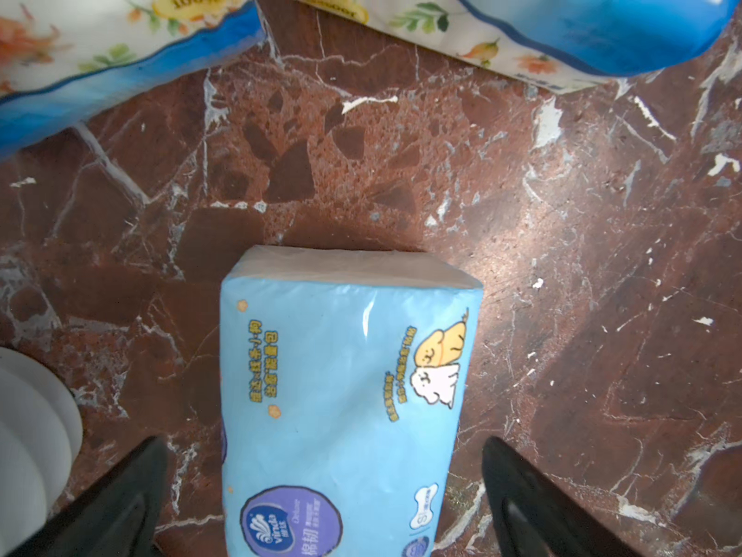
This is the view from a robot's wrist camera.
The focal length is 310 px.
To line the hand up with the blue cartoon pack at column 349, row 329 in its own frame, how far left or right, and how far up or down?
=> 0.8 cm right, 2.3 cm up
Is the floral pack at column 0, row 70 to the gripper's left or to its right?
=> left
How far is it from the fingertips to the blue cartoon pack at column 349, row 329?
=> 3.7 cm
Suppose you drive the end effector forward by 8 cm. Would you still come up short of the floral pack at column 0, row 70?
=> no
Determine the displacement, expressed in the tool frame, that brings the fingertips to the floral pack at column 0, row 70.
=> 9.0 cm left, 9.7 cm up, 3.8 cm forward
